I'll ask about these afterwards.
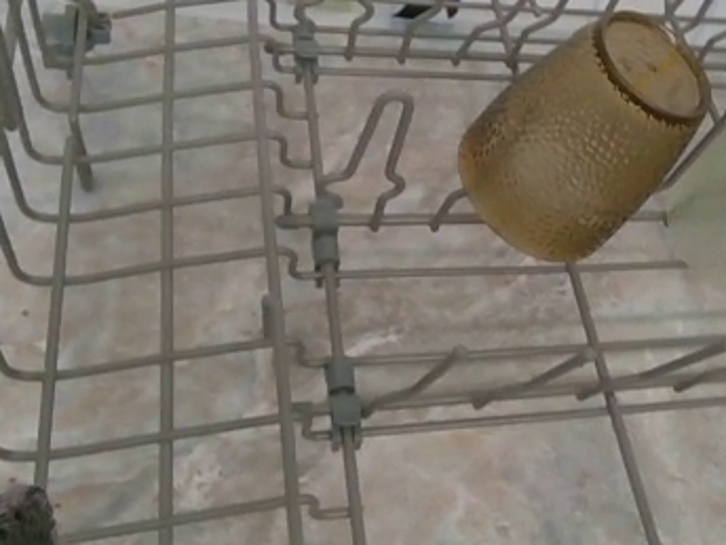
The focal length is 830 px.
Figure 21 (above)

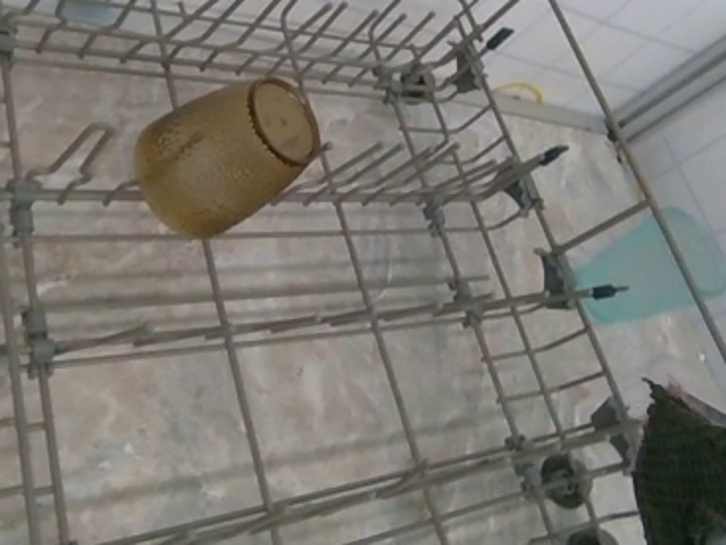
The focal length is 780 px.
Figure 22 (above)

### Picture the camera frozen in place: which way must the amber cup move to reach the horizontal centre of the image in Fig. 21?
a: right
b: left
b

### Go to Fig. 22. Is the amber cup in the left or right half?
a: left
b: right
a

